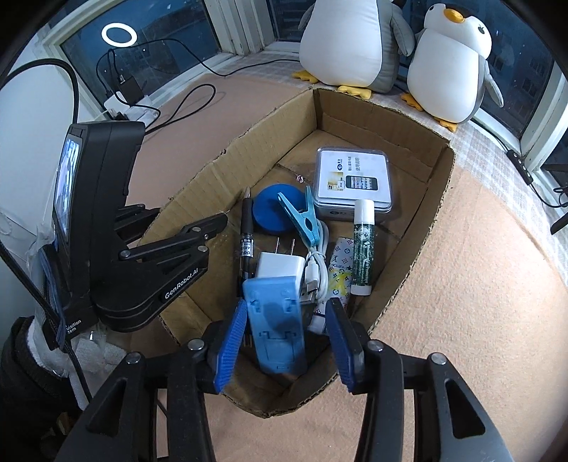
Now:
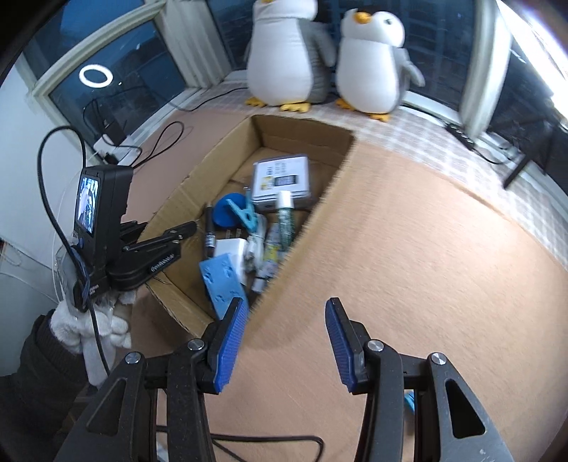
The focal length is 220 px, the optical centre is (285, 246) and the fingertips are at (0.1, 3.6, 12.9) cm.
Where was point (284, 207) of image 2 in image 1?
[366, 223]
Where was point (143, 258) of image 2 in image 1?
[153, 280]
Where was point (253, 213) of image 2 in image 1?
[315, 219]
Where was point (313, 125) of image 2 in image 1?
[399, 118]
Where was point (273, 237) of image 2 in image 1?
[340, 259]
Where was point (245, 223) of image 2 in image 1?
[304, 232]
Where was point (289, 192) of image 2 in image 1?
[372, 202]
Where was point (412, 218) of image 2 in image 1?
[481, 254]
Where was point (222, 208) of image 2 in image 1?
[266, 202]
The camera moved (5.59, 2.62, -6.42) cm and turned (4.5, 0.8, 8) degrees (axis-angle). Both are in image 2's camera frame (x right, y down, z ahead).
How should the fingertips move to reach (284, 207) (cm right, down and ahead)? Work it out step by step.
Same point in image 1: (366, 223)
Lens distortion: small
With the camera's turn undone = (366, 223) rotated by (-4.5, -0.8, -8) degrees = (359, 230)
Shift in x = 359 − 284 = 75 px
Pixels from centre = 359 − 285 = 74 px
Depth = (focal length × move right − pixels from centre × move ahead) ÷ shift = (220 × 5.59 − 74 × (-6.42)) ÷ 75 = (1229.8 − (-475.08)) ÷ 75 = 1704.88 ÷ 75 = 22.7 cm
Right of the camera = (x − centre x) × depth ÷ focal length = (284 − 285) × 22.7 ÷ 220 = -0.1 cm
Down from the camera = (y − centre y) × depth ÷ focal length = (207 − 246) × 22.7 ÷ 220 = -4.0 cm
From the fingertips = (right, down, depth) − fingertips = (-0.1, -4.0, 22.7) − (0.1, 3.6, 12.9) = (-0.2, -7.6, 9.8) cm
If I closed now, would that point be between the fingertips? no
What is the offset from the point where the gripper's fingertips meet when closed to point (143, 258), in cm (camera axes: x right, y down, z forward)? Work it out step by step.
Same point in image 1: (153, 280)
Lens distortion: noticeable, but triangulation still works here
With the camera's turn undone = (153, 280) rotated by (-4.5, -0.8, -8) degrees = (154, 317)
Shift in y = 317 − 258 = 59 px
Pixels from centre = 317 − 246 = 71 px
Depth = (focal length × move down − pixels from centre × move ahead) ÷ shift = (220 × 2.62 − 71 × (-6.42)) ÷ 59 = (576.4 − (-455.82)) ÷ 59 = 1032.22 ÷ 59 = 17.5 cm
Right of the camera ≈ -13.2 cm
Down from the camera ≈ 1.1 cm
From the fingertips = (right, down, depth) − fingertips = (-13.2, 1.1, 17.5) − (0.1, 3.6, 12.9) = (-13.3, -2.5, 4.6) cm
If I closed now, would that point be between the fingertips? no
